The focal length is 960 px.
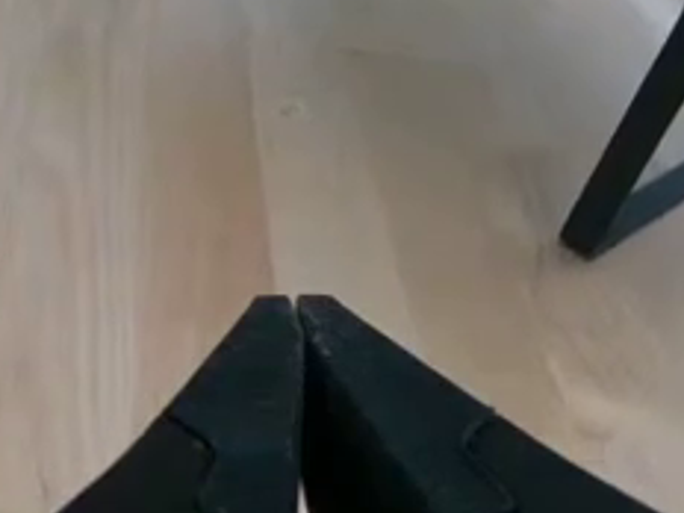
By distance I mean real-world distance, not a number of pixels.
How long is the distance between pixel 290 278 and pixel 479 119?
0.15m

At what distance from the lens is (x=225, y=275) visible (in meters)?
0.33

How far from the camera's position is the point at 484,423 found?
0.08m

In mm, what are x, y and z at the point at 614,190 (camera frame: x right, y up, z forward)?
(97, 25, 366)

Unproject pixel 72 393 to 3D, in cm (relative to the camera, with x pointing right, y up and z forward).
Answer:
(-8.1, -4.1, 28.0)

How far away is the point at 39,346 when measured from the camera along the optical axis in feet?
0.95

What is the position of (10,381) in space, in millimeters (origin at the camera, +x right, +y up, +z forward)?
(-99, -38, 277)

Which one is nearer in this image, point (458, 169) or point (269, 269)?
point (269, 269)

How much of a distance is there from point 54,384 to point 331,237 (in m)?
0.12

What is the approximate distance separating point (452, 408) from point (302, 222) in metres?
0.29

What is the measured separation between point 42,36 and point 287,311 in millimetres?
350

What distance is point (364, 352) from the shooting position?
90 millimetres

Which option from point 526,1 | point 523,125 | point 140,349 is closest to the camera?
point 140,349

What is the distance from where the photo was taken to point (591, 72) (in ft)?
1.66

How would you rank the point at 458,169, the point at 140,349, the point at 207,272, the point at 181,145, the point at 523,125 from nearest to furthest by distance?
the point at 140,349 → the point at 207,272 → the point at 181,145 → the point at 458,169 → the point at 523,125

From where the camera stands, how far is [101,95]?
15.33 inches

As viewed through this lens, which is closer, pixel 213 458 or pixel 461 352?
pixel 213 458

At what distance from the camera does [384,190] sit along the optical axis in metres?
0.39

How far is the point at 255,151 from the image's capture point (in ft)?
1.27

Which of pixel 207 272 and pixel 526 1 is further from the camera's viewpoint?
pixel 526 1

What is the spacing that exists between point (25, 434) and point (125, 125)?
0.503 feet

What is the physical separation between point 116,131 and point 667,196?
235 millimetres

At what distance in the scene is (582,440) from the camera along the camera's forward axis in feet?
1.06
